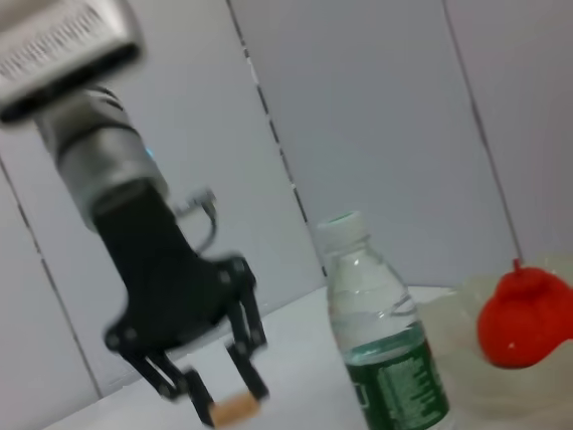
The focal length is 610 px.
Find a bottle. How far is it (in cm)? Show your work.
Pixel: (377, 329)
Edges: (343, 356), (422, 329)
Size in pixels = √((422 - 343)² + (356 - 329)²) = 83 px
Physical size ≈ 5.6 cm
Distance from the camera = focal length × physical size / size in pixels = 610 × 5.6 / 83 = 41.2 cm
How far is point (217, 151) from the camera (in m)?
0.950
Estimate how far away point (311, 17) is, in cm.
79.9
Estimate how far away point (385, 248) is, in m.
0.863
